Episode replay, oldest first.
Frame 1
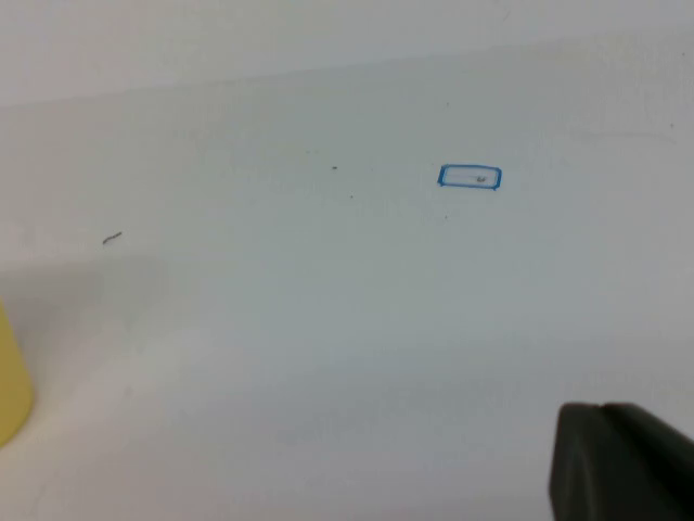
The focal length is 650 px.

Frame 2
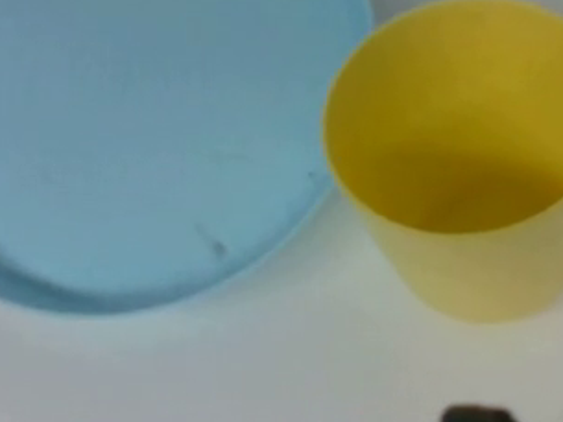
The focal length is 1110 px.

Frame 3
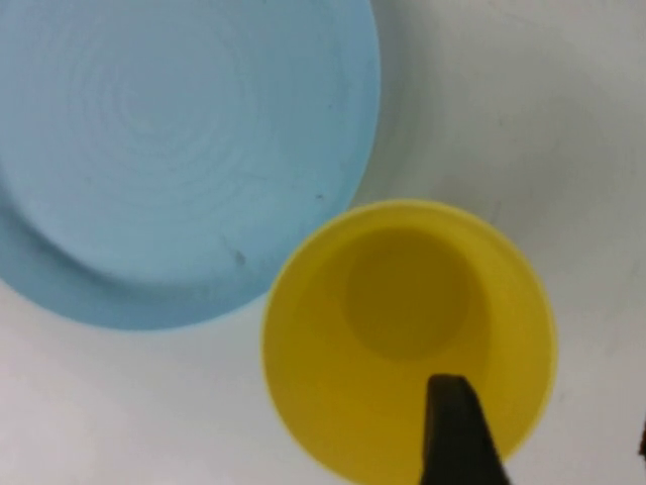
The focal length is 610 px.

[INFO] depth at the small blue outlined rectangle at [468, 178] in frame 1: 411 mm.
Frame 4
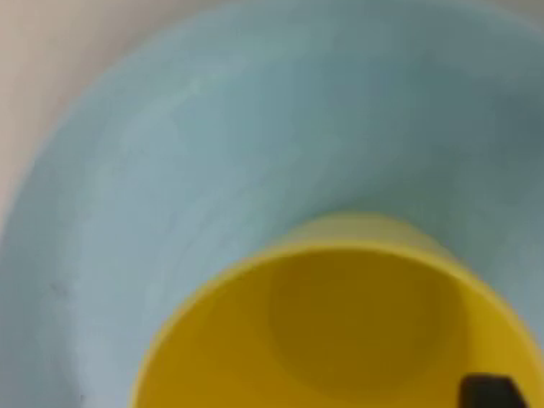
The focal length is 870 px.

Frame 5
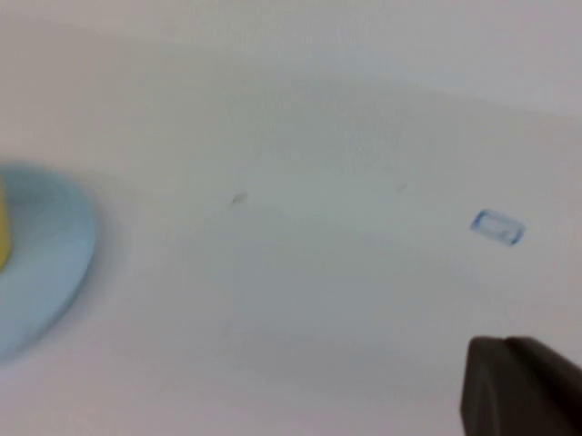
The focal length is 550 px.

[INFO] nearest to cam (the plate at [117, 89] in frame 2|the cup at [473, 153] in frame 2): The cup.
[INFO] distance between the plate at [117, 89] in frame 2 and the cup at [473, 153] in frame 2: 148 mm.
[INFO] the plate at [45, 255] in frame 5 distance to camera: 416 mm.
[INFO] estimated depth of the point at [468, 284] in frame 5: 422 mm.
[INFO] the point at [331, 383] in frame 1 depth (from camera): 304 mm.
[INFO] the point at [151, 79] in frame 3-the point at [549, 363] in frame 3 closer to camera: The point at [549, 363] in frame 3.
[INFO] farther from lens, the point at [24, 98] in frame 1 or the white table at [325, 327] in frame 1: The point at [24, 98] in frame 1.
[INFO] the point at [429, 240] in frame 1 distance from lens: 371 mm.
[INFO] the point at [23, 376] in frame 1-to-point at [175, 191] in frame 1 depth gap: 130 mm.
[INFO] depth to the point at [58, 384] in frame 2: 394 mm.
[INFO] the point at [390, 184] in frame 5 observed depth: 485 mm.
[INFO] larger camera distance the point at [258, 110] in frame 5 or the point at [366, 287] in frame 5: The point at [258, 110] in frame 5.
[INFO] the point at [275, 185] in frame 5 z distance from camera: 477 mm.
